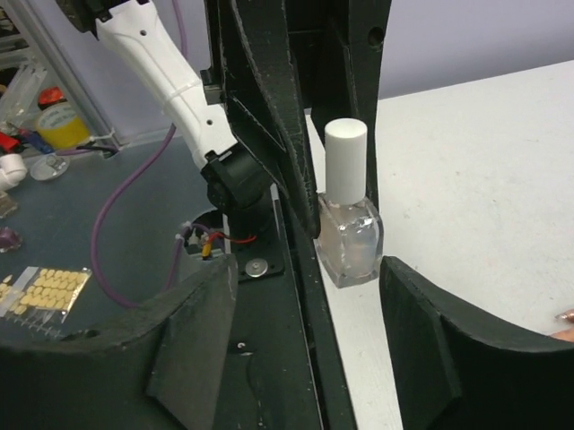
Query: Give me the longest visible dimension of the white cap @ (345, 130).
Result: around 32 mm
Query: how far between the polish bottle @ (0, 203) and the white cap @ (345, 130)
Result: around 739 mm
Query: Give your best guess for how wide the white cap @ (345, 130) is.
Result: around 14 mm
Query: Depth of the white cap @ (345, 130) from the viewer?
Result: around 139 mm
